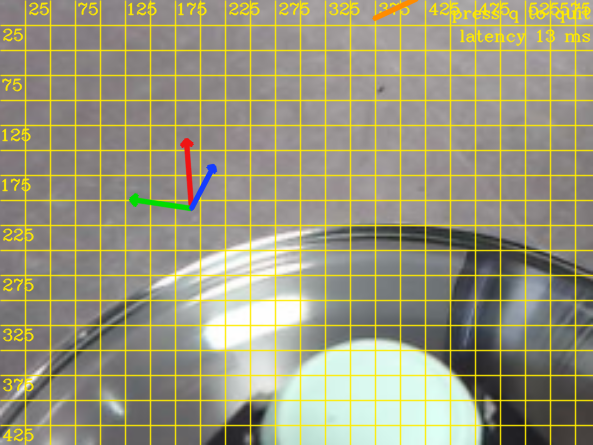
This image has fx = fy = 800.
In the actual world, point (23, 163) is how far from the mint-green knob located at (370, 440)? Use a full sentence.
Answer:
The Euclidean distance from point (23, 163) to the mint-green knob located at (370, 440) measures 38.9 cm.
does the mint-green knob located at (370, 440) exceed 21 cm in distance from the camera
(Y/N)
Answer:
N
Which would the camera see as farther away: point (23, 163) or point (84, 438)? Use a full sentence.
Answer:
Of point (23, 163) and point (84, 438), the camera is farther from point (23, 163).
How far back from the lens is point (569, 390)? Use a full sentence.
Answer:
Point (569, 390) appears at a camera distance of 16.1 cm.
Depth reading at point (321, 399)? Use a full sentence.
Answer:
The camera is separated from point (321, 399) by 10.3 cm.
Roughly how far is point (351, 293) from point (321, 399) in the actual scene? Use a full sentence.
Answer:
The distance from point (351, 293) to point (321, 399) is 7.9 cm.
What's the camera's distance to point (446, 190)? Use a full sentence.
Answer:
From the lens, point (446, 190) is about 41.2 cm away.
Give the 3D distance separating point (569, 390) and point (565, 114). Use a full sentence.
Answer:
Going straight from point (569, 390) to point (565, 114) covers 31.9 cm.
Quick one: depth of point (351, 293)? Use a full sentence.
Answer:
In this image, the depth of point (351, 293) is roughly 18.0 cm.
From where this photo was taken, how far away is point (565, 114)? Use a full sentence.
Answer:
From the viewpoint of this photo, point (565, 114) is 44.9 cm away.
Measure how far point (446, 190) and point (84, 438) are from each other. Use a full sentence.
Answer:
Point (446, 190) and point (84, 438) sit about 27.9 cm from each other.
